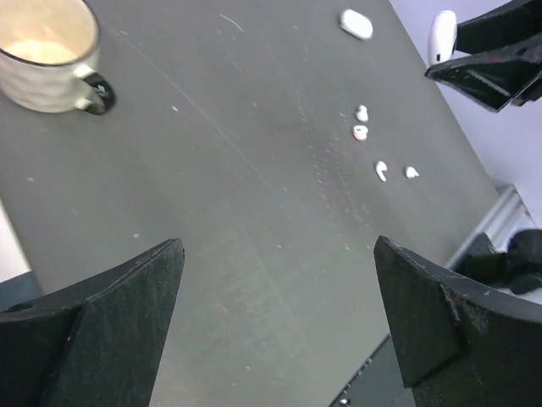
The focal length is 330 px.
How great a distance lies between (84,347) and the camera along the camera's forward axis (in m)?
0.076

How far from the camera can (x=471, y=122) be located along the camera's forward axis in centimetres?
75.3

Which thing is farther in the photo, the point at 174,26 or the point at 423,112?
the point at 423,112

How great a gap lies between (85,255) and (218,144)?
194 mm

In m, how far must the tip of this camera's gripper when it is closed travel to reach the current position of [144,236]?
0.235

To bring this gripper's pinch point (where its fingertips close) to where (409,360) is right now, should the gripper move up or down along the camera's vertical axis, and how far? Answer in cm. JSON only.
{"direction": "down", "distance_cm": 3.3}

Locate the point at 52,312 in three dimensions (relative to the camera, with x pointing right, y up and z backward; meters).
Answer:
(-0.048, -0.023, -0.070)

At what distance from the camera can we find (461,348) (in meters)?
0.078

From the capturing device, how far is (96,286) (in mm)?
91

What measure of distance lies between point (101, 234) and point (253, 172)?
0.191 metres

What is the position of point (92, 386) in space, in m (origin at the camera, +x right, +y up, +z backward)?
(-0.045, -0.045, -0.080)

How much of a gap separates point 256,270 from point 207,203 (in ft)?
0.323

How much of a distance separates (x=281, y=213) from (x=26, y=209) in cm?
27.0

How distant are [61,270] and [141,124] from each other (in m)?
0.172

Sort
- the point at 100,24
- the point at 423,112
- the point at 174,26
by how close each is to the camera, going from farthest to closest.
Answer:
the point at 423,112 > the point at 174,26 > the point at 100,24

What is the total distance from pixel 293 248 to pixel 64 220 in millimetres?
254

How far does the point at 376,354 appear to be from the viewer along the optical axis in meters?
0.445

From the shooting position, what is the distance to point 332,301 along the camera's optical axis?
0.434m

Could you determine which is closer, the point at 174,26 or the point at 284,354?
the point at 284,354

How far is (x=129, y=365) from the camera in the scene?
0.323 feet

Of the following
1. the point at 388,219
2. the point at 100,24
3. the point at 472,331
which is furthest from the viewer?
the point at 388,219

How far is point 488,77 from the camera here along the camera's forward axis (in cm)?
31.0

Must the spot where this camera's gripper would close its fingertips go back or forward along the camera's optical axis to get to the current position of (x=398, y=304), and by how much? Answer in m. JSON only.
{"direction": "back", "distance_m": 0.030}

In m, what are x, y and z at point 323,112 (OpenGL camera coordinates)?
(0.075, 0.144, -0.521)

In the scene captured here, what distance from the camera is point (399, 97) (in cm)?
63.6

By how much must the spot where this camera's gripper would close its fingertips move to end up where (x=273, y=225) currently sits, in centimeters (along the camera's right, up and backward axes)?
(-0.3, -0.9, -27.2)

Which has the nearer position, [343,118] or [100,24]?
[100,24]
